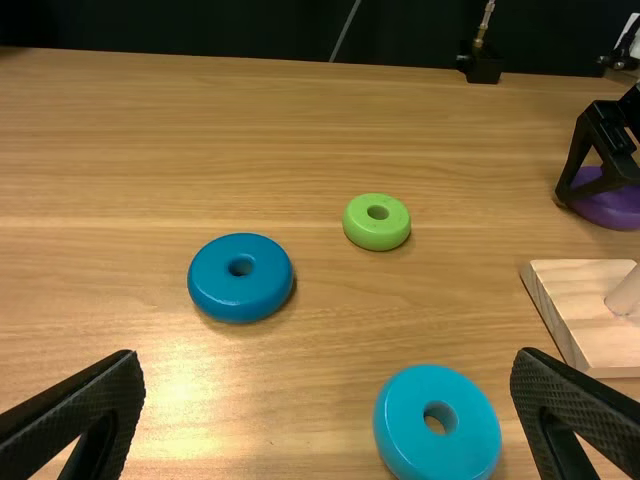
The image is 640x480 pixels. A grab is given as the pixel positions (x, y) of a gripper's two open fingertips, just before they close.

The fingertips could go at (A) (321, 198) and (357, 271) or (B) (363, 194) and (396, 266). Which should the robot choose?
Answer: B

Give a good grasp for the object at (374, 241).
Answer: [[330, 218], [421, 237]]

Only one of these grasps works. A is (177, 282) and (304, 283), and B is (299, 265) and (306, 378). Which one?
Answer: A

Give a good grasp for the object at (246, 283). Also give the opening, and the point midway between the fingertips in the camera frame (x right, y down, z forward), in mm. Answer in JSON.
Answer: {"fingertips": [[172, 292], [306, 275]], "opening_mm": 87, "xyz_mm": [-54, 30, 258]}

